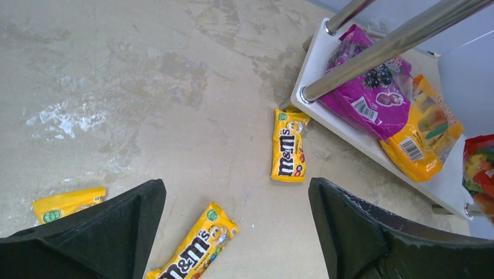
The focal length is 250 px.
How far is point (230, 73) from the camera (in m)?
0.419
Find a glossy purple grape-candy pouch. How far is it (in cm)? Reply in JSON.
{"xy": [369, 102], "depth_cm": 38.4}
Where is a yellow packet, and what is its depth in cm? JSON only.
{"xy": [290, 121], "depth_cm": 41.4}
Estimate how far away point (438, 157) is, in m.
0.428
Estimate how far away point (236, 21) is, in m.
0.447
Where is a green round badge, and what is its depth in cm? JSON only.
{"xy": [211, 215], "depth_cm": 32.9}
